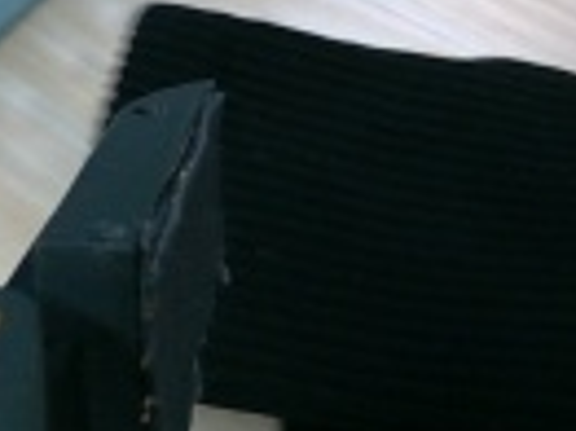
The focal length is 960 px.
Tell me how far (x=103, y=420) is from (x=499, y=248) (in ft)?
0.425

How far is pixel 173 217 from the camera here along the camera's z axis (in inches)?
3.08

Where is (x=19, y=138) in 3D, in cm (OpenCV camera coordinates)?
(-5.9, -1.7, 21.4)

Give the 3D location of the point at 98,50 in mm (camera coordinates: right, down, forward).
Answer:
(-44, -39, 222)

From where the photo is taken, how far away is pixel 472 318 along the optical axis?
7.32 inches

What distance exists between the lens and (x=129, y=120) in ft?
0.307

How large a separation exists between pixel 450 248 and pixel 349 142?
0.031 metres

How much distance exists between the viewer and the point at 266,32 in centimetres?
21.5

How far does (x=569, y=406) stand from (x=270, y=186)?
72mm

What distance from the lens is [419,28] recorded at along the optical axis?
0.727ft

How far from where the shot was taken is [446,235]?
0.194m

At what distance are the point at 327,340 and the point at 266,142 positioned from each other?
45mm

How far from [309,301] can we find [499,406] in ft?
0.132

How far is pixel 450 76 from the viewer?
8.31 inches

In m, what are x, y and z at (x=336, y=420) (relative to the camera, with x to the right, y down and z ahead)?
(0.009, 0.036, 0.179)

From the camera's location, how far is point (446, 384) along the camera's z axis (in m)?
0.180

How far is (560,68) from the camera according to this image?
0.707ft
